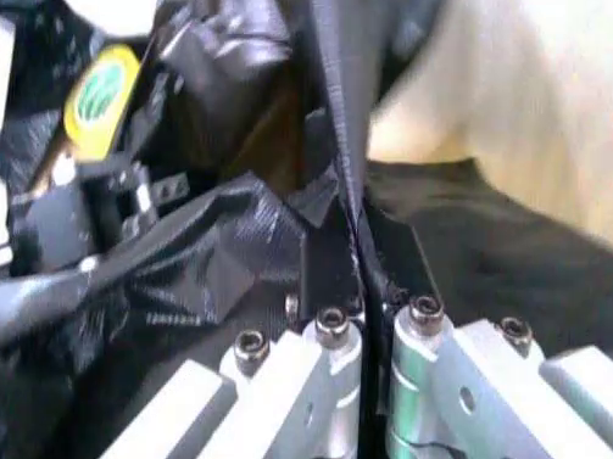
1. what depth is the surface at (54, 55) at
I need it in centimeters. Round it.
63 centimeters
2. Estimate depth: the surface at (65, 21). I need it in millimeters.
645 millimeters
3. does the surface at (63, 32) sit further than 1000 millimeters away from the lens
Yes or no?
no
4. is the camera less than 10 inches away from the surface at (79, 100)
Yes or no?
no
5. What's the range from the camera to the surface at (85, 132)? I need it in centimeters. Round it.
53 centimeters
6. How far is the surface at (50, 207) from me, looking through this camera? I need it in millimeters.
201 millimeters
